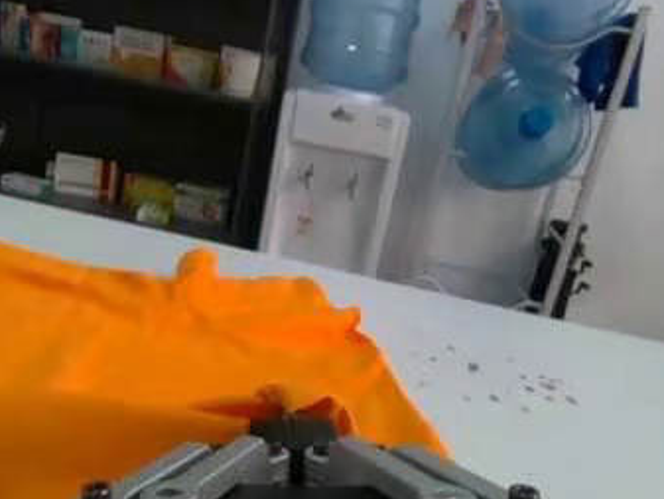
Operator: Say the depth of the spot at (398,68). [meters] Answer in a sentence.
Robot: Looking through the camera, the spot at (398,68) is about 1.58 m away.
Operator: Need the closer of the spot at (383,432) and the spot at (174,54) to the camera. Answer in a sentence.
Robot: Of the spot at (383,432) and the spot at (174,54), the camera is closer to the spot at (383,432).
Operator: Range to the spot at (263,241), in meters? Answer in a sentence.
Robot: The distance from the camera to the spot at (263,241) comes out to 1.62 m.
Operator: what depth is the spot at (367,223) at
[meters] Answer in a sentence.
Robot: The camera sees the spot at (367,223) at a depth of 1.62 m.
